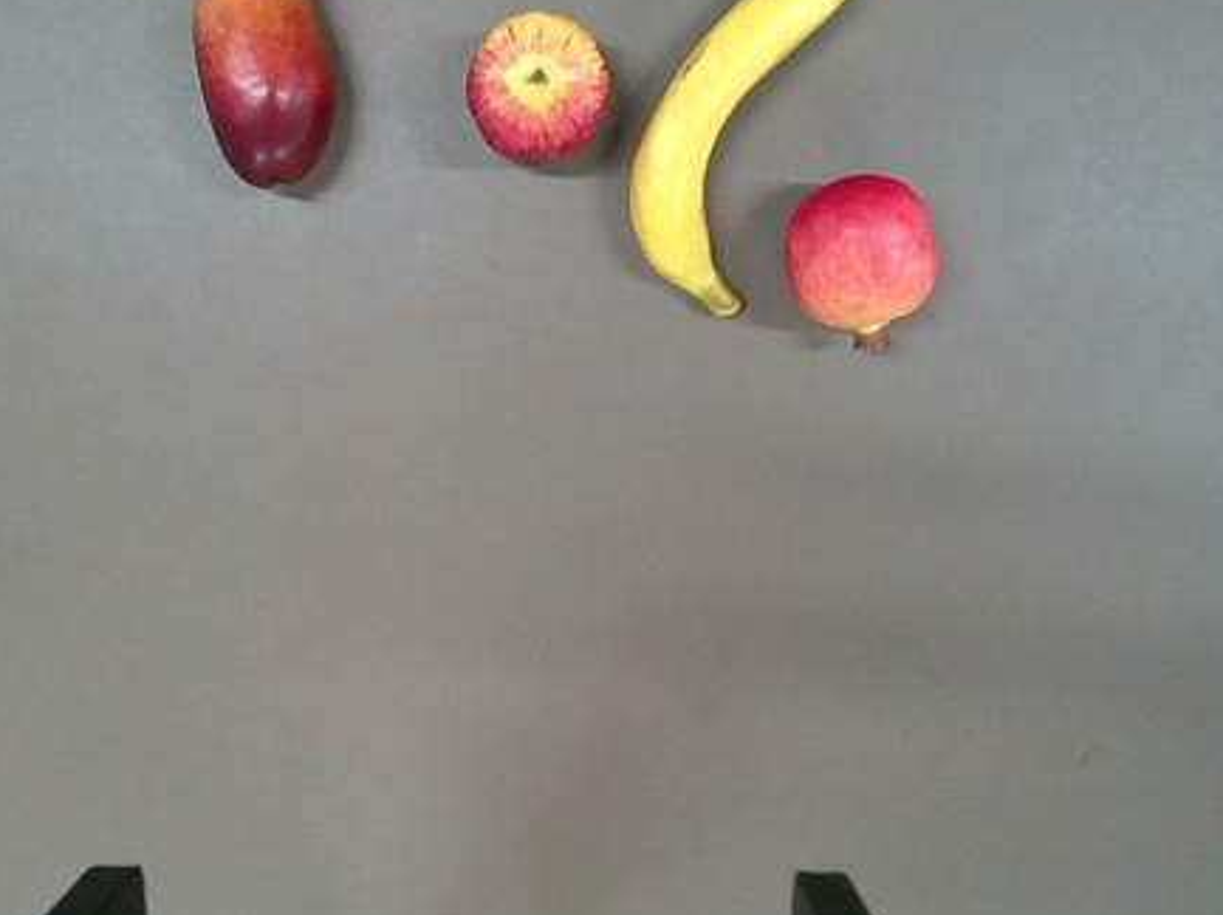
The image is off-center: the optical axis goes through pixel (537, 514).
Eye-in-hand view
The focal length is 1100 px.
Q: Where would the apple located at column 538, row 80 be in the camera's coordinate system (x right, y down, z forward)? Give x, y, z in cm.
A: [0.0, -21.0, 52.7]
